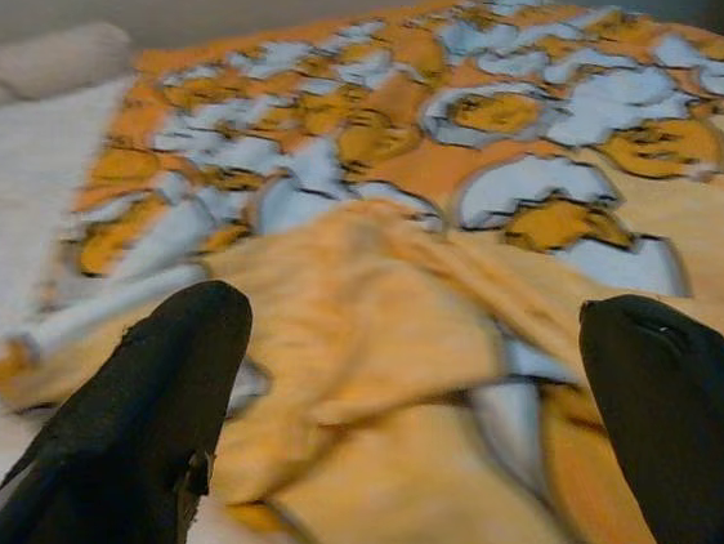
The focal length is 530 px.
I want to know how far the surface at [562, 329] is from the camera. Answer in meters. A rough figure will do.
From the lens, the surface at [562, 329] is about 0.29 meters away.
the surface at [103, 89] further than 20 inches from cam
Yep
